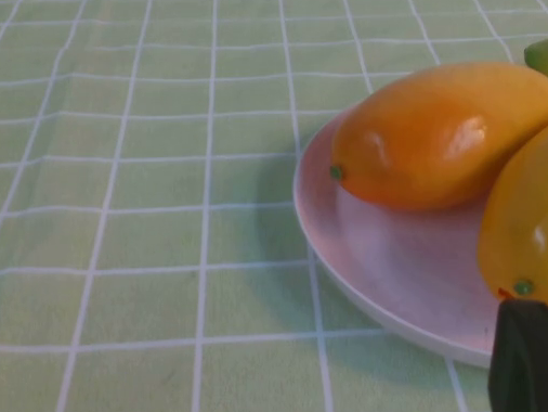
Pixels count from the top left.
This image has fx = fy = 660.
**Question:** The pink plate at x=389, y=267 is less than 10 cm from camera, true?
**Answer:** no

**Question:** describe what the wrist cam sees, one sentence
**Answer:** A pink plate holding orange-yellow mango-like fruits sits on a green cloth with a white grid, with a dark gripper part at the lower right edge.

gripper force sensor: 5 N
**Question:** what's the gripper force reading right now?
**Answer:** The gripper force sensor reads 5 N.

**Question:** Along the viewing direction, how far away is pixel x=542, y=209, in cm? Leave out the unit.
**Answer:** 22.9

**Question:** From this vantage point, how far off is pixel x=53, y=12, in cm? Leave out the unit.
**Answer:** 48.9

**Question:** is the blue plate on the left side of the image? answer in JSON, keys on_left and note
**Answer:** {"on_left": false, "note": "the plate is pink, not blue, and it's on the right side"}

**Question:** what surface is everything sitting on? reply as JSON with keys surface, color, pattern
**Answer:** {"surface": "tablecloth", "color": "light green", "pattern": "white grid lines"}

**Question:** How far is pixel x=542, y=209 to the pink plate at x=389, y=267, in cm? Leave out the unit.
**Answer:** 7.9

